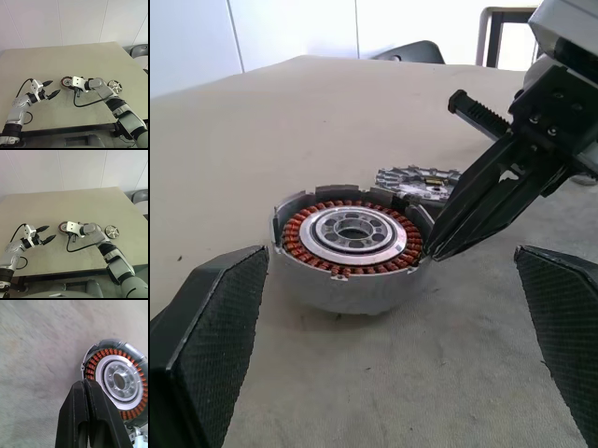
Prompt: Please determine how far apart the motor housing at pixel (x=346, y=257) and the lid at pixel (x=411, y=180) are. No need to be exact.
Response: 11 cm

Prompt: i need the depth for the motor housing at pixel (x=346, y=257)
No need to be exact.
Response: 17 cm

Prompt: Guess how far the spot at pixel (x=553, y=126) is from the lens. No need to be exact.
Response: 16 cm

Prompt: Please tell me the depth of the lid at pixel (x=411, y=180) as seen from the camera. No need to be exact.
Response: 26 cm

